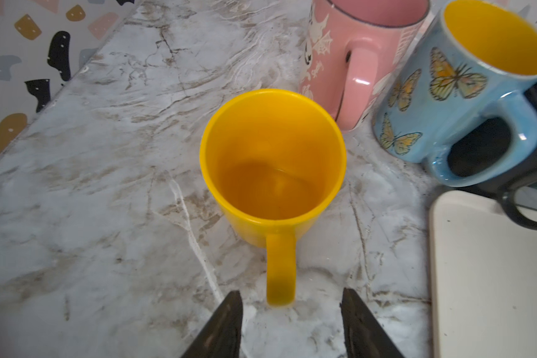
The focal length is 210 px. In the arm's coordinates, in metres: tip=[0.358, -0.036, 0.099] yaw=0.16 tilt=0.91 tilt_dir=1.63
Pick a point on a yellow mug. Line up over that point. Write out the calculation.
Yellow mug: pixel (269, 120)
Spot straight below the gripper: (288, 303)
Gap right in the picture ≈ -0.015 m
Gap up in the picture ≈ 0.105 m
Picture right, in the arm's axes = (cos(yaw), sin(yaw)) = (cos(0.16), sin(0.16)) = (0.987, 0.159)
Picture up, in the arm's axes = (-sin(yaw), cos(yaw)) = (-0.159, 0.987)
Move = gap right × picture right + gap up × picture up = -0.015 × (0.987, 0.159) + 0.105 × (-0.159, 0.987) = (-0.032, 0.101) m
Goal = tip + move = (0.358, -0.036) + (-0.032, 0.101) = (0.326, 0.065) m
Length of the move = √((-0.032)² + 0.101²) = 0.106 m
Lined up before the move (within 0.02 m)? 0.106 ≥ 0.02, so no
